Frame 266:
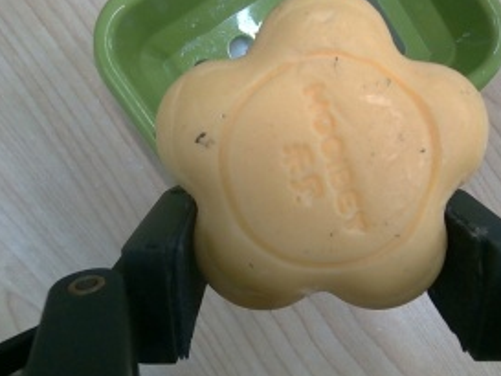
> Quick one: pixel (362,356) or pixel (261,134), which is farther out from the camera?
pixel (362,356)
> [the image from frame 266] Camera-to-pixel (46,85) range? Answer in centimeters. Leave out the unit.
16.6
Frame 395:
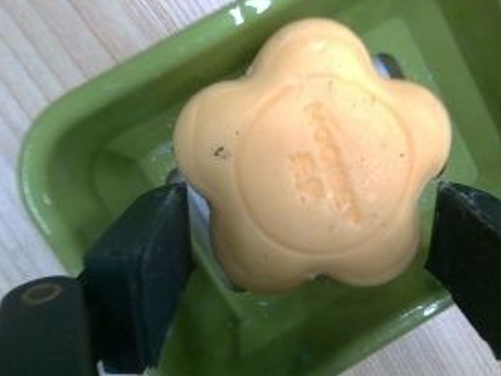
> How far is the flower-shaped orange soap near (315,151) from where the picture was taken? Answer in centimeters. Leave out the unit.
6.8
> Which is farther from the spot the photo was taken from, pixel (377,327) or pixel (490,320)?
pixel (377,327)
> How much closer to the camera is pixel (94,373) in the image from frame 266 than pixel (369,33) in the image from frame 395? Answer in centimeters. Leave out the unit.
5.4
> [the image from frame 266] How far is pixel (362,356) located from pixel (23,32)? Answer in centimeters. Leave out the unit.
19.3
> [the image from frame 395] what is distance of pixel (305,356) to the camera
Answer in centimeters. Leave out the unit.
9.5
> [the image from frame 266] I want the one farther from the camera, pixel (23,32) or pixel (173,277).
pixel (23,32)
